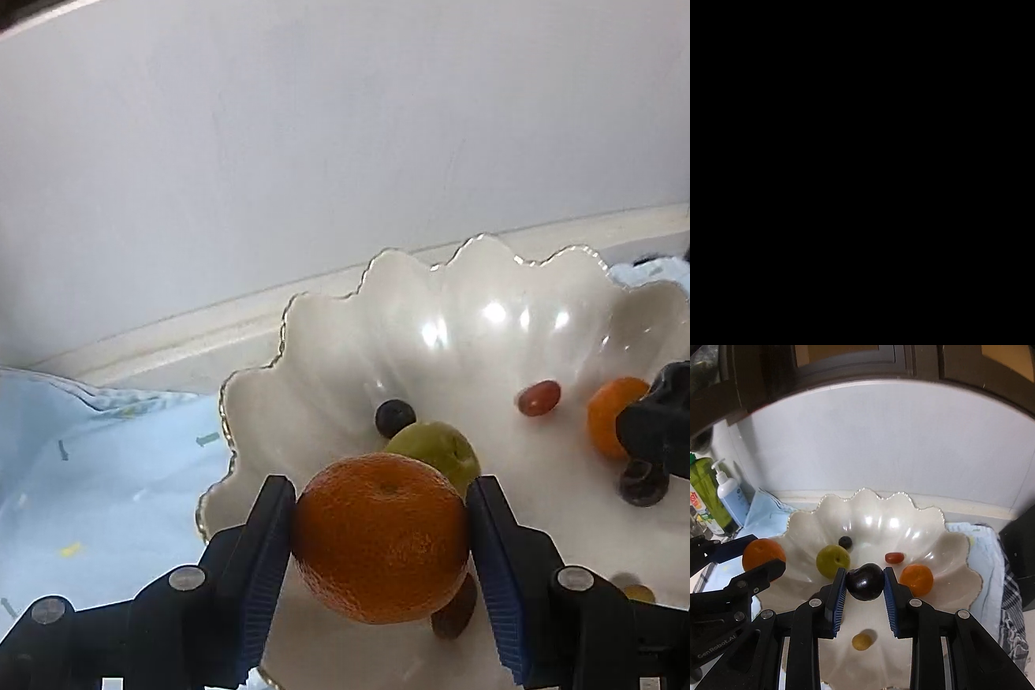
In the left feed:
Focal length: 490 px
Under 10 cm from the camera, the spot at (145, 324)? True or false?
False.
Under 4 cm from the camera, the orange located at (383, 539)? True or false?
False.
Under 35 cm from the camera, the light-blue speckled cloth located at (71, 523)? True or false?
True.
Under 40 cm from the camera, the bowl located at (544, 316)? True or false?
True.
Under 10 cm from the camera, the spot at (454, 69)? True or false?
False.
